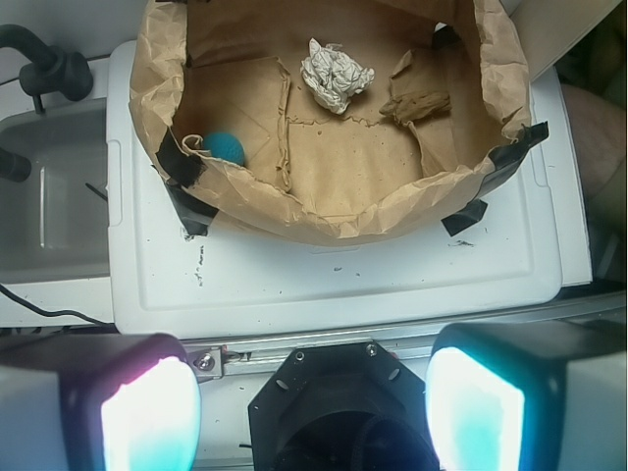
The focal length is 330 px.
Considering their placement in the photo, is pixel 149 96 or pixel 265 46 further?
pixel 265 46

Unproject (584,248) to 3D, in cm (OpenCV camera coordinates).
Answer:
(27.1, 0.8, 28.5)

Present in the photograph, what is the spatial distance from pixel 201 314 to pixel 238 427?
106mm

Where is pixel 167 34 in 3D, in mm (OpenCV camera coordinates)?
(-81, -127, 191)

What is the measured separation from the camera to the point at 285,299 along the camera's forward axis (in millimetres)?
288

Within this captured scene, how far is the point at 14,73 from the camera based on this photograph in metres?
0.32

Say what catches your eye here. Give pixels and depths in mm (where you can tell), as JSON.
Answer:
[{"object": "wad", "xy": [334, 75], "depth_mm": 274}, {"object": "wood chip", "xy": [417, 104], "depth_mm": 277}, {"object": "paper bag", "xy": [324, 219]}]

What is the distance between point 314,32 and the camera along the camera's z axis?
0.29 meters

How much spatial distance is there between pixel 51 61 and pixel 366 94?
11.75 inches

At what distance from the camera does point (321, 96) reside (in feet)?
0.90

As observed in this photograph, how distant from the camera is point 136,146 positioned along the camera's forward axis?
306 mm

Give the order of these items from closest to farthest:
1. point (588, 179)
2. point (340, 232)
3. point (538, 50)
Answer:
point (340, 232) → point (538, 50) → point (588, 179)

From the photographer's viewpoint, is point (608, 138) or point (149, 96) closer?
point (149, 96)

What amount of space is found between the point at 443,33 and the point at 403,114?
0.09 metres

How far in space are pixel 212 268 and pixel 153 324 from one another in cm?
7.5

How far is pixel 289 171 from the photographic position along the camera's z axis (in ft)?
0.96

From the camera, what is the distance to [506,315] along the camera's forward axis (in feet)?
0.92

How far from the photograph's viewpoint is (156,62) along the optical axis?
190 mm
